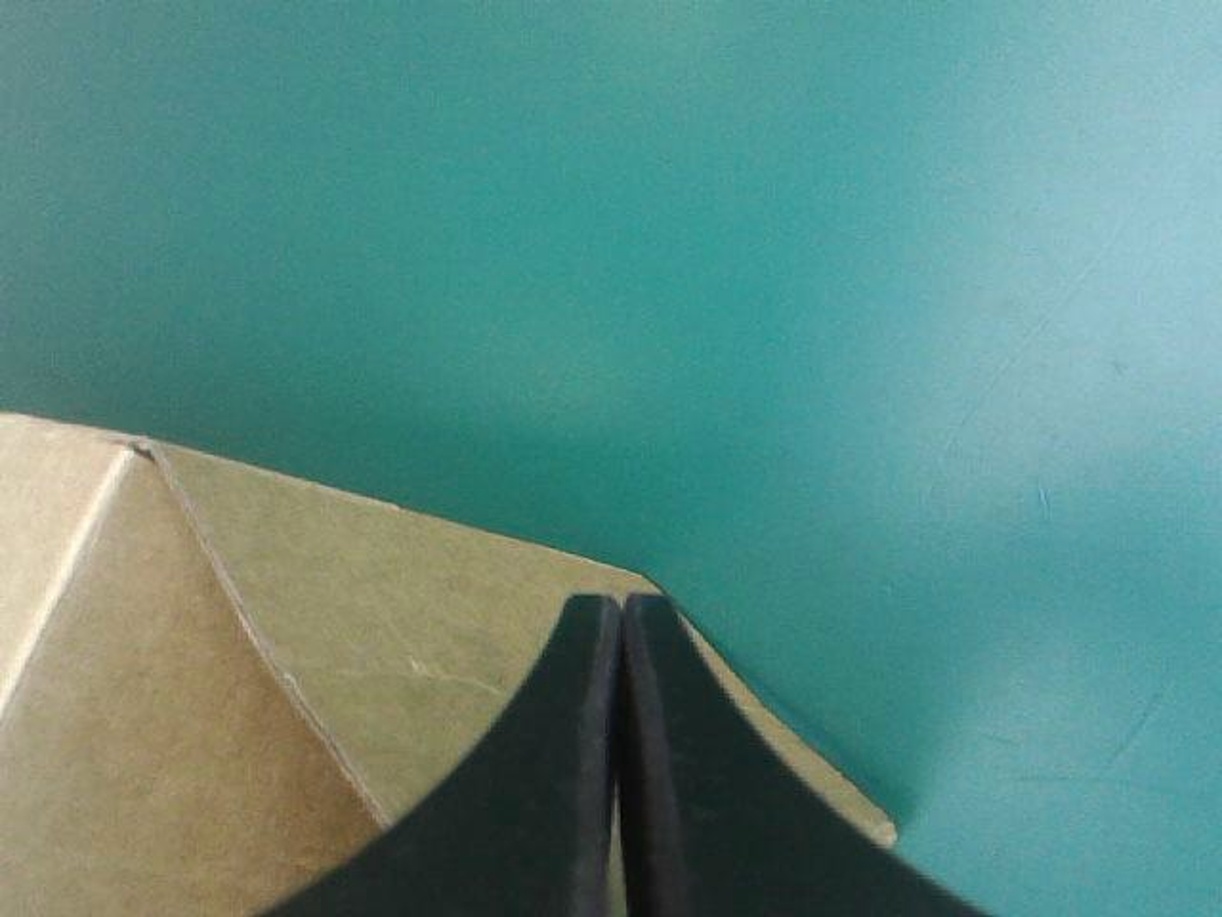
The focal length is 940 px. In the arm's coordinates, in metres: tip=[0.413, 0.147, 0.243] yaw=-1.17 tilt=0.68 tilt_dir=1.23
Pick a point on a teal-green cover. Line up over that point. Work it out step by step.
Teal-green cover: pixel (808, 314)
Going straight down, the gripper lands at: (908, 575)
Gap right in the image ≈ -0.028 m
Gap up in the image ≈ 0.075 m
Image right, in the arm's axes = (cos(yaw), sin(yaw)) = (cos(-1.17), sin(-1.17)) = (0.390, -0.921)
Image up, in the arm's axes = (-sin(yaw), cos(yaw)) = (0.921, 0.390)
Move = gap right * image right + gap up * image up = -0.028 * (0.390, -0.921) + 0.075 * (0.921, 0.390) = (0.058, 0.055) m
Goal = tip + move = (0.413, 0.147) + (0.058, 0.055) = (0.471, 0.202) m
Distance to move = sqrt(0.058^2 + 0.055^2) = 0.080 m
Lined up already (within 0.02 m)? 0.080 >= 0.02, so no
